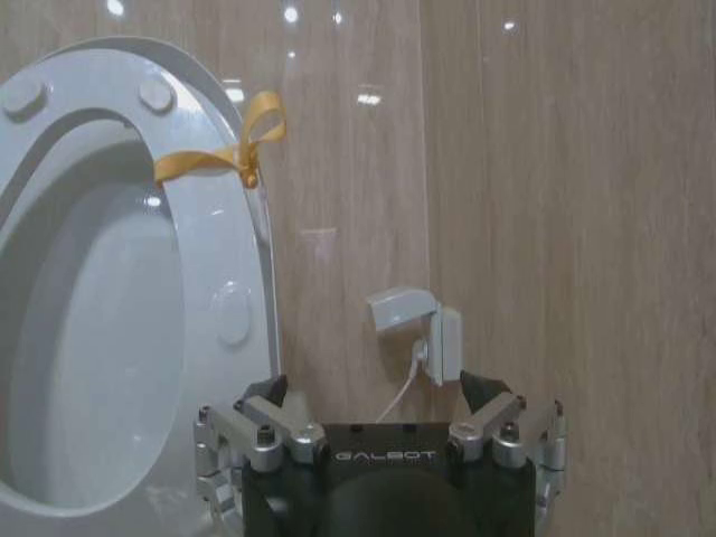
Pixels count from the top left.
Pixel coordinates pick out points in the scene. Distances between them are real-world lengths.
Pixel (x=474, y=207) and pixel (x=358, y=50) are 35.4 cm apart.
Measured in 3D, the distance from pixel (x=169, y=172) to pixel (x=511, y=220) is 41.5 cm.
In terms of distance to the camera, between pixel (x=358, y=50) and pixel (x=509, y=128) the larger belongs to pixel (x=358, y=50).
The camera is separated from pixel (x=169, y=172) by 37.3 cm.
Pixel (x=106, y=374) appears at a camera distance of 40.1 cm.
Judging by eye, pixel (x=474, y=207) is 58.8 cm from the camera.
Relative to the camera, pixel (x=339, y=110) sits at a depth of 72.4 cm.
